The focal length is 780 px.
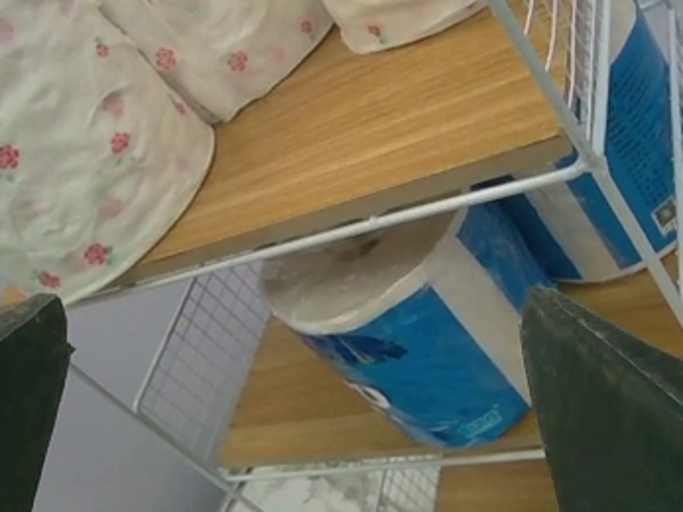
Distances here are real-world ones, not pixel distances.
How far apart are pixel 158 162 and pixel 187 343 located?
53.8 cm

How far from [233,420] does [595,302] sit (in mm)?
232

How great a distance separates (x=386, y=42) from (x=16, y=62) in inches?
5.46

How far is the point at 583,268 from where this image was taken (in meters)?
0.372

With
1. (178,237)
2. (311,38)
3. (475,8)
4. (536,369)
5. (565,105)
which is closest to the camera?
(536,369)

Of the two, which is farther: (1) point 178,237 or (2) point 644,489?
(1) point 178,237

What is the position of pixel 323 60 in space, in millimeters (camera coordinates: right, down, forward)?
(-8, -86, 335)

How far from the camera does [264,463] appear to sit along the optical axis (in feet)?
1.465

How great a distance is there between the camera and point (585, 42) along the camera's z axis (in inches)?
9.48

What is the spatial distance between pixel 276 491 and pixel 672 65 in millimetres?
584

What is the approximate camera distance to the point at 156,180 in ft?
1.015

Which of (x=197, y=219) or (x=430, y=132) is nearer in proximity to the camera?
(x=430, y=132)

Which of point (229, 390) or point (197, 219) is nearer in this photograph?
point (197, 219)

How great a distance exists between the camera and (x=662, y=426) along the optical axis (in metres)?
0.088

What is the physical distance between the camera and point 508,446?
14.05 inches

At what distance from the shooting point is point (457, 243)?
30.8cm

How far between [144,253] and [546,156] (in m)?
0.168

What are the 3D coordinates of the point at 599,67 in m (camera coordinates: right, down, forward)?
(0.079, -0.057, 0.234)

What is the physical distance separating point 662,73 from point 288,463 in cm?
27.8

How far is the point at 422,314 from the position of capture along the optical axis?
0.309m

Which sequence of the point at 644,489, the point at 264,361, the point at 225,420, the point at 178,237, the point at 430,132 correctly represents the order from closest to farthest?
the point at 644,489
the point at 430,132
the point at 178,237
the point at 264,361
the point at 225,420

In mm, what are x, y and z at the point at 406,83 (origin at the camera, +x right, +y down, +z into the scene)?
(23, -63, 278)

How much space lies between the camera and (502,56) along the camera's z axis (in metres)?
0.252
